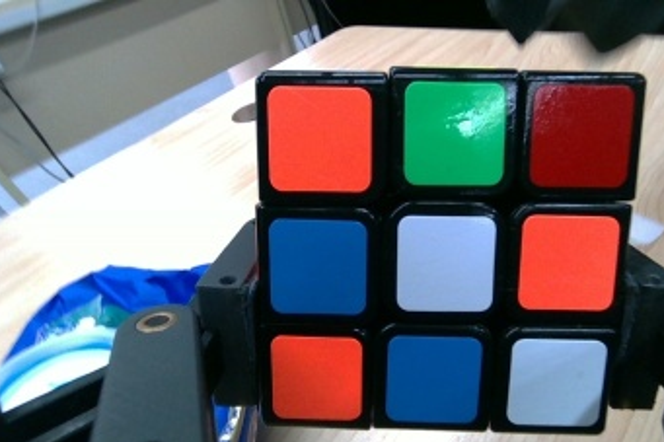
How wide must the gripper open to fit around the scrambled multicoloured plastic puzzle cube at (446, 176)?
~6.2 centimeters
